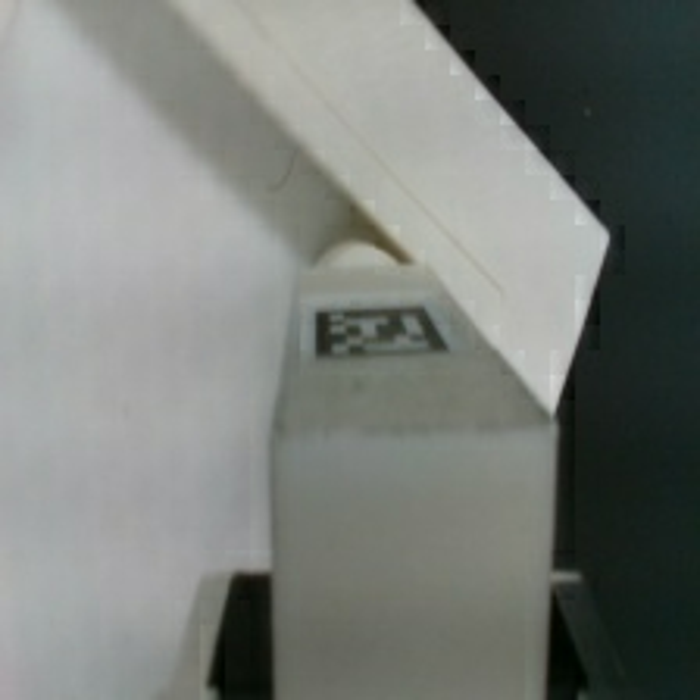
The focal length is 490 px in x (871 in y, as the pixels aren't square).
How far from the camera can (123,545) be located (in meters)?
0.138

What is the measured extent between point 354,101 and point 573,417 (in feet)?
0.303

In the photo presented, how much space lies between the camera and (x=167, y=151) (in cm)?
12.9

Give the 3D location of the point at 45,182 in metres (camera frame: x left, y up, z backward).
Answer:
(0.079, 0.023, -0.127)

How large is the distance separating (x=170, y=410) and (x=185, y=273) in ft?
0.072

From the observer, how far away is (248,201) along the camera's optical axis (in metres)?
0.133

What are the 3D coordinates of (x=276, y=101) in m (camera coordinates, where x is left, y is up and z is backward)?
(0.017, 0.030, -0.107)

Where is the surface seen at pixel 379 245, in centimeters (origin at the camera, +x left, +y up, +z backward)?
(-0.6, 1.4, -12.1)

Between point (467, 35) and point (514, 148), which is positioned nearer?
point (514, 148)

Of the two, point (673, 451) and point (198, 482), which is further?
point (673, 451)

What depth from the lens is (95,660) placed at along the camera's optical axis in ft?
0.461

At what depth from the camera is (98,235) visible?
130 mm

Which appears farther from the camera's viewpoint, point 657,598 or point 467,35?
point 657,598

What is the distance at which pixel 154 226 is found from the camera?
131mm

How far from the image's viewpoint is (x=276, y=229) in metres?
0.134

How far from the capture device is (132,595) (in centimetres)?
14.0

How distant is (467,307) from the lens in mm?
118

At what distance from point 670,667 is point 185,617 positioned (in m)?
0.158

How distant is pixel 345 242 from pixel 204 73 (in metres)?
0.044

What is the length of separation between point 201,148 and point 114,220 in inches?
0.99

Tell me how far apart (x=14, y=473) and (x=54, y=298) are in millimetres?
30

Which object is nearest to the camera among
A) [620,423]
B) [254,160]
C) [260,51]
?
[260,51]

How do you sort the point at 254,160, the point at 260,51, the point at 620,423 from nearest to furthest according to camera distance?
1. the point at 260,51
2. the point at 254,160
3. the point at 620,423
